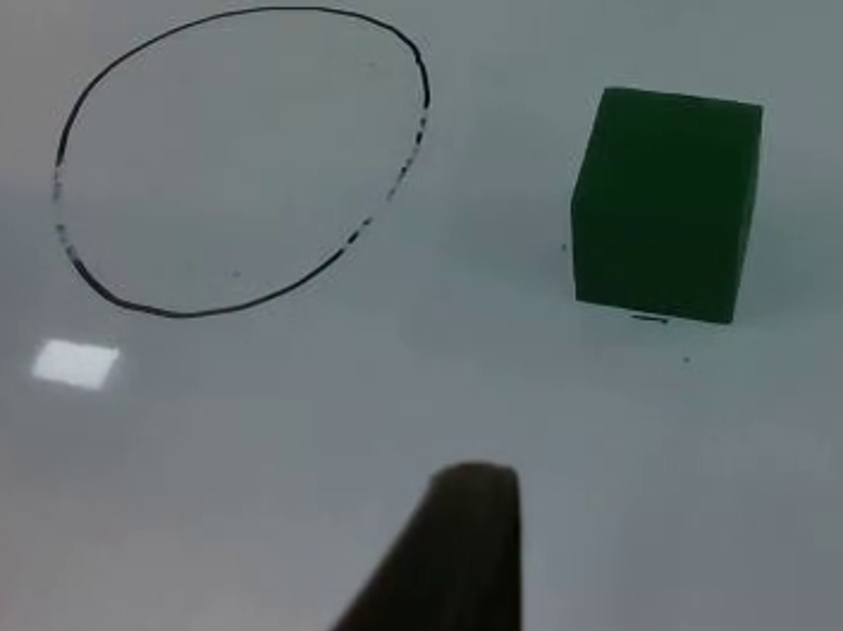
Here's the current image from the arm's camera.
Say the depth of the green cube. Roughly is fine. 41 centimetres
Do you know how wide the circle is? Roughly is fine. 13 centimetres
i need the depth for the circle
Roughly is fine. 50 centimetres
